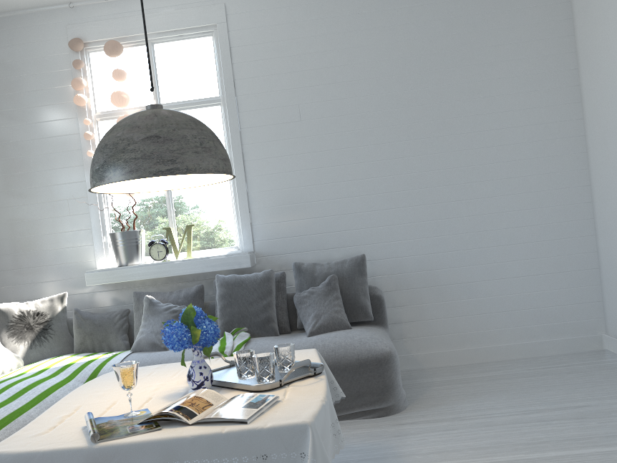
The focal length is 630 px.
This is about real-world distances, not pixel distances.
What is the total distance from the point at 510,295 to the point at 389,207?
134 cm

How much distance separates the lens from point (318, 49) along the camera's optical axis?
5782 mm

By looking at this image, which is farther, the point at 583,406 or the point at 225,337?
the point at 225,337

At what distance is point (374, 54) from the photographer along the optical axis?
5756mm

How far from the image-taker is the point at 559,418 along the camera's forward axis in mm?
3904

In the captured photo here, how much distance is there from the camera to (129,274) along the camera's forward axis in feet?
18.3

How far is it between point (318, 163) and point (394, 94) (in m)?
0.92

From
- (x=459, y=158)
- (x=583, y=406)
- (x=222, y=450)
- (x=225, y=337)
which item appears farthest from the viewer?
(x=459, y=158)

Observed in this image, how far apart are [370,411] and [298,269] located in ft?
4.80

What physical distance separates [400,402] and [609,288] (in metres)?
2.31

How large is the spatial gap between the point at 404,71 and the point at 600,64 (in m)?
1.60

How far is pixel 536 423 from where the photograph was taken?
12.6 ft

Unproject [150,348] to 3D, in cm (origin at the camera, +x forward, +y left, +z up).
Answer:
(494, 124, -91)

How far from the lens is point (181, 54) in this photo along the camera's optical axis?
19.4ft

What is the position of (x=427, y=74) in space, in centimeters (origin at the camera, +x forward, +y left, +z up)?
(573, -107, 141)

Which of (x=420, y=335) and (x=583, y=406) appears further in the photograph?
(x=420, y=335)

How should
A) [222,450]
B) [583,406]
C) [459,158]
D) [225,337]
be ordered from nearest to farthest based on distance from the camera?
[222,450] < [583,406] < [225,337] < [459,158]

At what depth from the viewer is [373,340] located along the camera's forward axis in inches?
181

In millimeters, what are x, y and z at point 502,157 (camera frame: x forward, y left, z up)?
(5694, -1734, 657)

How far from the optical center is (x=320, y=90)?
228 inches

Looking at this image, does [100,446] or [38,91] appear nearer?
[100,446]

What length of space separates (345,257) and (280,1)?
239cm

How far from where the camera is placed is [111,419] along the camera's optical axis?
2.28 metres
